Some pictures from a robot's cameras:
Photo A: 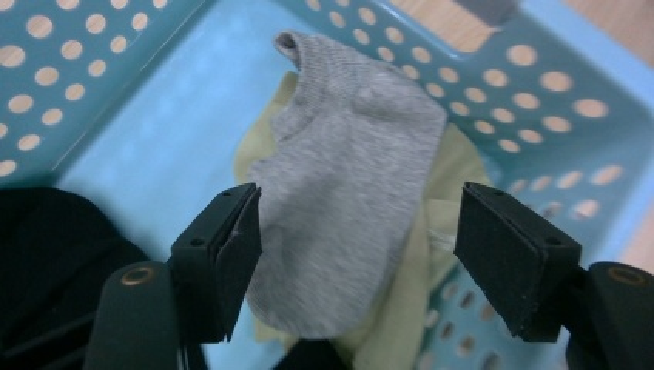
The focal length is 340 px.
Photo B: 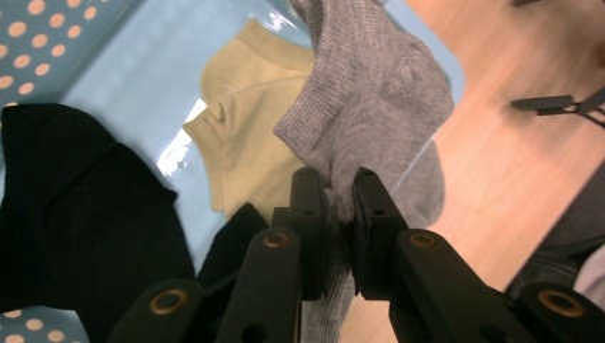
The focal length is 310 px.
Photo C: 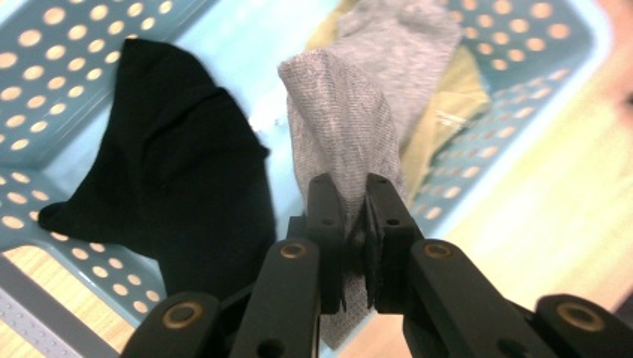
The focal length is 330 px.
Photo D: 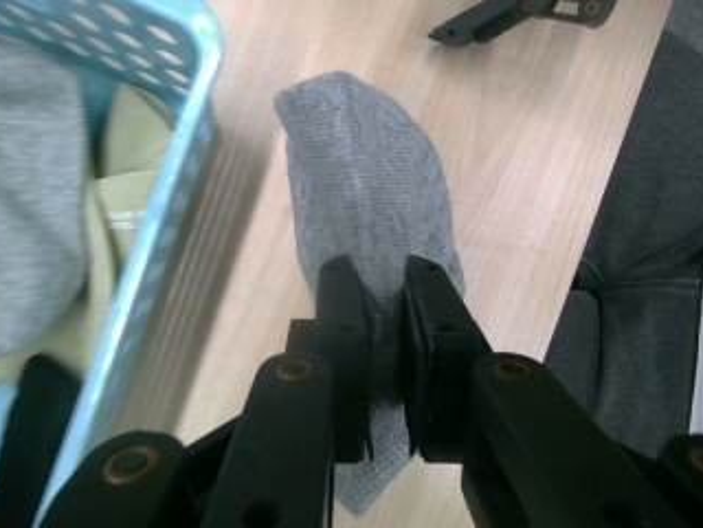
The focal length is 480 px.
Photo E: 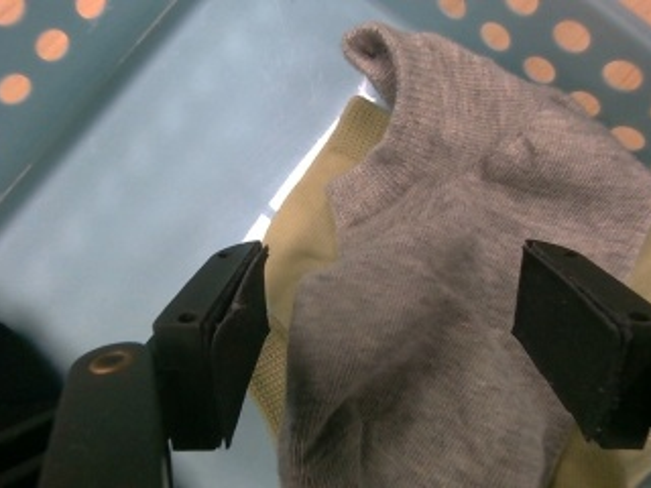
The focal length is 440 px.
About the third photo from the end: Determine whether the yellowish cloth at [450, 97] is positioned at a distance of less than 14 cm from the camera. nope
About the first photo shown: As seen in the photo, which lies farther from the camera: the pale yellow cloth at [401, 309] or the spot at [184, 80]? From the camera's viewpoint, the farther of the pale yellow cloth at [401, 309] and the spot at [184, 80] is the spot at [184, 80].
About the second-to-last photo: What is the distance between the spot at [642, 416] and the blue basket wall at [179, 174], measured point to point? Taking depth into account, the spot at [642, 416] and the blue basket wall at [179, 174] are 35.7 cm apart.
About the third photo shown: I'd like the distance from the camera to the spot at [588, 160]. Seen from the camera, the spot at [588, 160] lies at a depth of 25.7 cm.
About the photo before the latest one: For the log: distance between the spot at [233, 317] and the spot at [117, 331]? The vector from the spot at [233, 317] to the spot at [117, 331] has a length of 8.9 cm.
